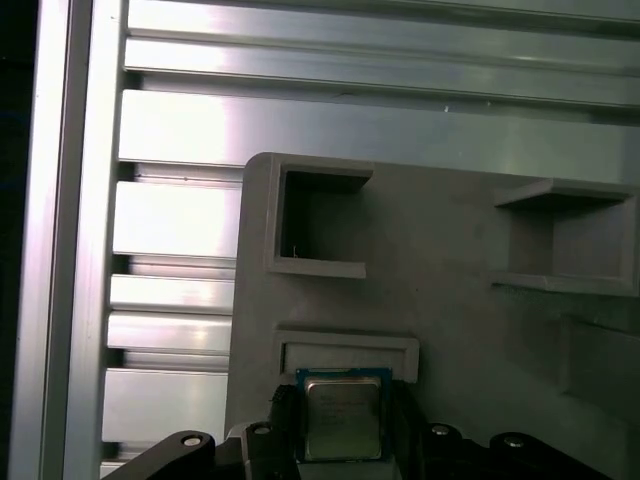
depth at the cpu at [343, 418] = 0.146 m
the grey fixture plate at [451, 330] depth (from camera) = 0.168 m
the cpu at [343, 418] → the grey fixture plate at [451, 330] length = 0.059 m
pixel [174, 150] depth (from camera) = 0.169 m
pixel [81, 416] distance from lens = 0.166 m
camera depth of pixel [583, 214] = 0.152 m
